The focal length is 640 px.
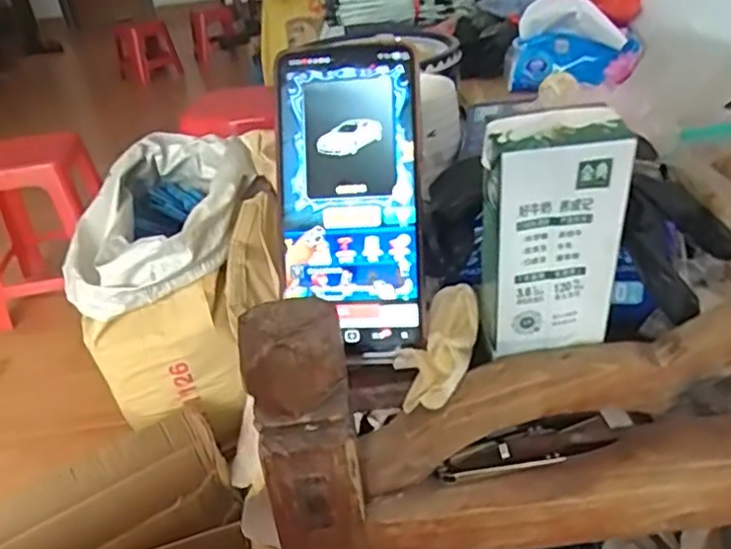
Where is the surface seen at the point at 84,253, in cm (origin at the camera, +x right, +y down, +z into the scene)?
(-45.7, -3.5, 104.4)

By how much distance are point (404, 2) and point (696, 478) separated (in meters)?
1.293

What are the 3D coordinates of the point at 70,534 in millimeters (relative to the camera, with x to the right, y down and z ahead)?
(-477, 421, 1038)

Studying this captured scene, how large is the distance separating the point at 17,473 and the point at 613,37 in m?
1.408

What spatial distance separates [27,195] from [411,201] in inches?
76.23

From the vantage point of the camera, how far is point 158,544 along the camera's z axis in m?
0.858

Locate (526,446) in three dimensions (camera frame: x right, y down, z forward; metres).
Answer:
(0.089, 0.096, 0.357)

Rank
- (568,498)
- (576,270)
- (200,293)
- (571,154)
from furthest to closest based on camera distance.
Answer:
(200,293)
(568,498)
(576,270)
(571,154)

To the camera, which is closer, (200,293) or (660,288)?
(660,288)

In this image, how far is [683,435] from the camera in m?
0.357

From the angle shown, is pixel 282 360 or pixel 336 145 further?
pixel 336 145

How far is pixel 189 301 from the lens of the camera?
3.341 feet

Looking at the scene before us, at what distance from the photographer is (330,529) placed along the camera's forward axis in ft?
1.057

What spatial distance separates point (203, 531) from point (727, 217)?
2.469 feet

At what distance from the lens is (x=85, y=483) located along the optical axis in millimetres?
1048

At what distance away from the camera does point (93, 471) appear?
3.461ft

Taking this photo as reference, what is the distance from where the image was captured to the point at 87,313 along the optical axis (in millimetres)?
993

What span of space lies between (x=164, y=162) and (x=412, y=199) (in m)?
1.042

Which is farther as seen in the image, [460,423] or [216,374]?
[216,374]

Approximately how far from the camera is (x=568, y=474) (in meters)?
0.338

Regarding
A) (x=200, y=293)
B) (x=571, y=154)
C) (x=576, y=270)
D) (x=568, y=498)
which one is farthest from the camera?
(x=200, y=293)

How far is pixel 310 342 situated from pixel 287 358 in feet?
0.038

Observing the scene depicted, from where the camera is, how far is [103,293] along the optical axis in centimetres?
97.1
